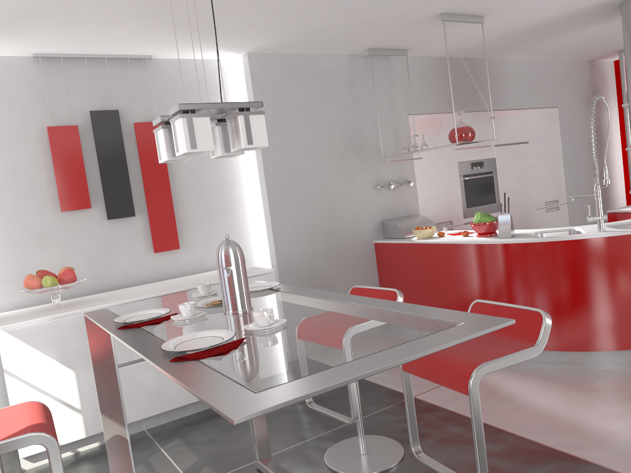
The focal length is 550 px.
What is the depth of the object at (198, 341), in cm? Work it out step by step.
Endpoints: (161, 346), (234, 334)
Actual size ≈ 21.7 cm
Size in the image = √((234 - 161)² + (346 - 334)²) = 74 px
Depth = focal length · actual size / size in the image = 550 · 21.7 / 74 = 161.3 cm
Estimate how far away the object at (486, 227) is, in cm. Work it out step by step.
Endpoints: (472, 227), (498, 225)
Actual size ≈ 20.8 cm
Size in the image = √((498 - 472)² + (227 - 225)²) = 26 px
Depth = focal length · actual size / size in the image = 550 · 20.8 / 26 = 440.0 cm
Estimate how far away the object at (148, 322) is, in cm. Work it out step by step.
Endpoints: (118, 328), (177, 313)
Actual size ≈ 22.3 cm
Size in the image = √((177 - 118)² + (328 - 313)²) = 61 px
Depth = focal length · actual size / size in the image = 550 · 22.3 / 61 = 201.1 cm
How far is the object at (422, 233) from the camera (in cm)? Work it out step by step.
Endpoints: (412, 231), (435, 231)
Actual size ≈ 20.3 cm
Size in the image = 435 - 412 = 23 px
Depth = focal length · actual size / size in the image = 550 · 20.3 / 23 = 485.4 cm
